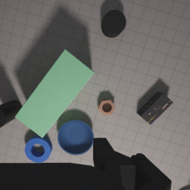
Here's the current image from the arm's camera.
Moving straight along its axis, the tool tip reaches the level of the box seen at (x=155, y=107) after 19.1 centimetres.
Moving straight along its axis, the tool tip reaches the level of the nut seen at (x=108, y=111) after 20.9 centimetres.
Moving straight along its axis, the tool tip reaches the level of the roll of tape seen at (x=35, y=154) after 21.3 centimetres.
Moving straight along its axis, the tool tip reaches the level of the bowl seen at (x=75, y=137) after 21.8 centimetres.
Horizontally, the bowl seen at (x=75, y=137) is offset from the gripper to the right.
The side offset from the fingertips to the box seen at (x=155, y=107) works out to 18.2 centimetres to the right.
